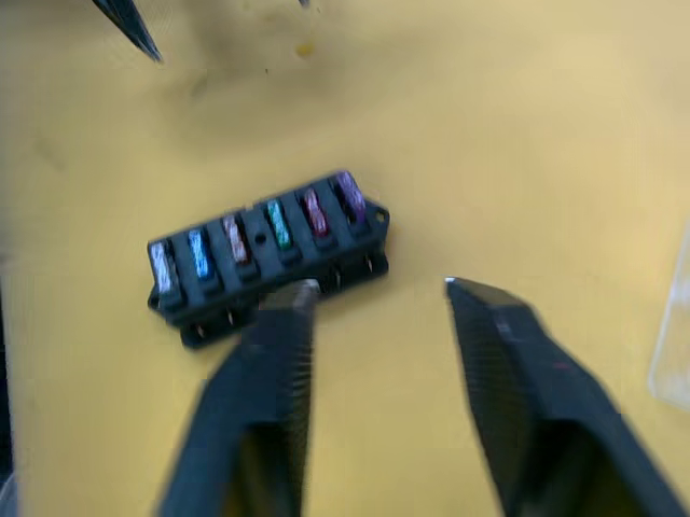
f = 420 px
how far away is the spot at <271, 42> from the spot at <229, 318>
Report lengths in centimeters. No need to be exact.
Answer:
17 centimetres.
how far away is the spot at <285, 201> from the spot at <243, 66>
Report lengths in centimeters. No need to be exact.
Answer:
11 centimetres.
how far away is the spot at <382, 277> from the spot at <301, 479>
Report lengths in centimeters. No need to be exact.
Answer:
12 centimetres.
